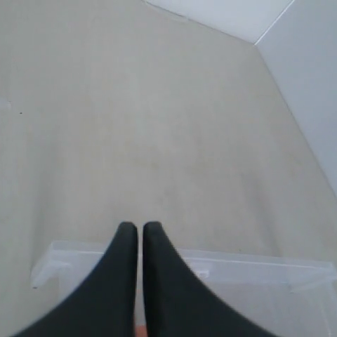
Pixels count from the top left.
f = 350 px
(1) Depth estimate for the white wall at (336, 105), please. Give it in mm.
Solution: It's roughly 697mm from the lens.
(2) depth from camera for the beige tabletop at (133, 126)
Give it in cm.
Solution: Looks like 50.1cm.
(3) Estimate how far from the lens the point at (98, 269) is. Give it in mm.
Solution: Approximately 86mm.
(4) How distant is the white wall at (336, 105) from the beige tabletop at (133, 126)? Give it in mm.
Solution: I get 429mm.
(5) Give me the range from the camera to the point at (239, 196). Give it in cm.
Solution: Approximately 53.7cm.
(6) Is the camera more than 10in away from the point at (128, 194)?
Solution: Yes
